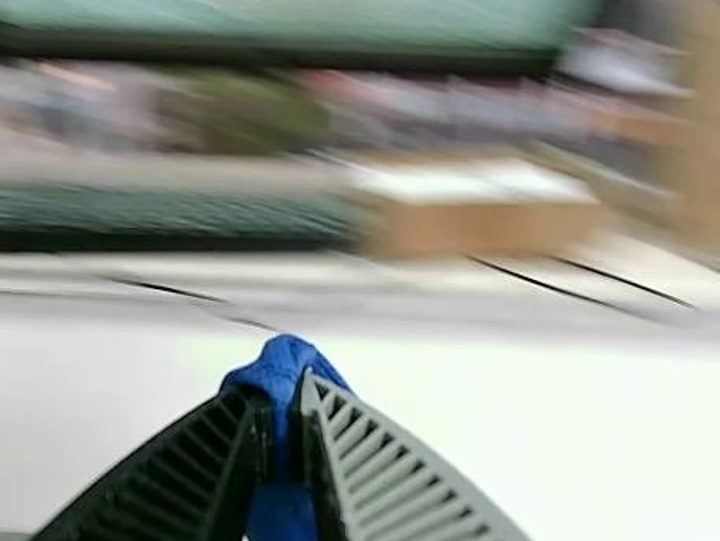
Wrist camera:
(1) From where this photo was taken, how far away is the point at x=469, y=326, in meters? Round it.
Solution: 0.57 m.
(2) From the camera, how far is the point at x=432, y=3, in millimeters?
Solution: 687 mm.
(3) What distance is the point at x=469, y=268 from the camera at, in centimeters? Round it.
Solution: 57 cm.
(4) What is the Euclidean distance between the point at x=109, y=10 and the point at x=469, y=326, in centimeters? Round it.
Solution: 44 cm.
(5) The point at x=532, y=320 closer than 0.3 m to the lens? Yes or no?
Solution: No.
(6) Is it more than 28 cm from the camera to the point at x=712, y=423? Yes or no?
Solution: Yes.
